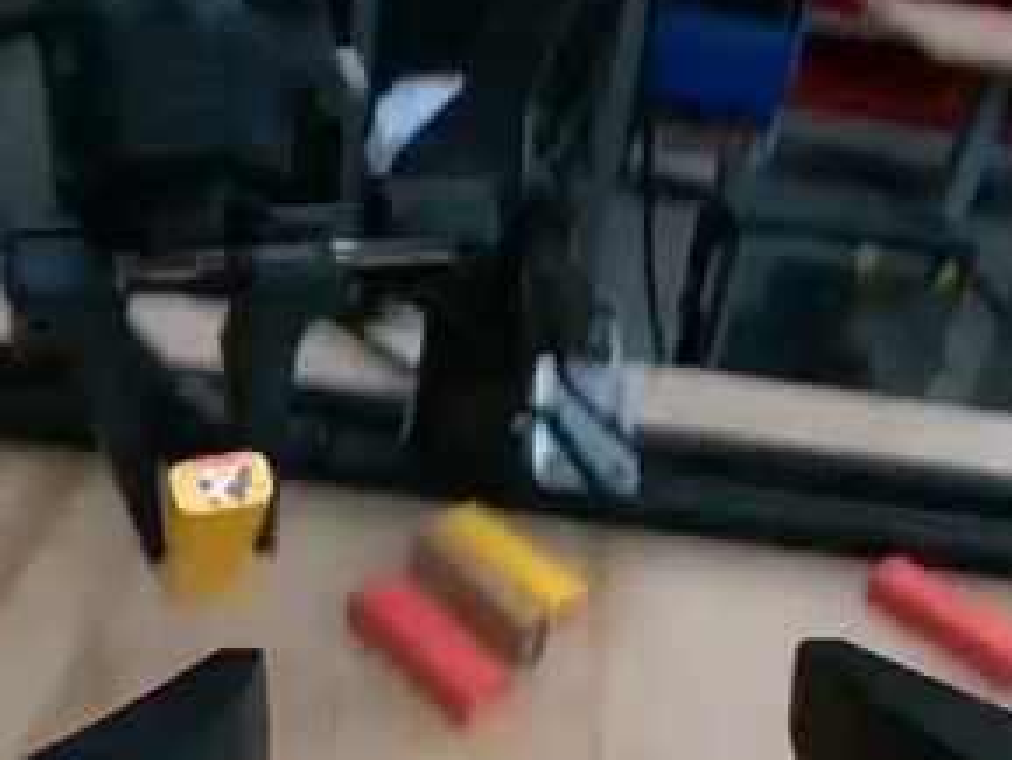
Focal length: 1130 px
1. How wide does the hand have to open to take the yellow block located at (222, 481) (cm)?
Approx. 2.4 cm.
2. Checking: how far is the red block located at (400, 618) from my camera right now (cm)?
Approx. 44.3 cm.
3. Distance from the yellow block located at (222, 481) to the red block located at (400, 618) (cm)?
Approx. 17.3 cm.
4. At what distance from the camera does the yellow block located at (222, 481) appear (cm)?
Approx. 28.3 cm.
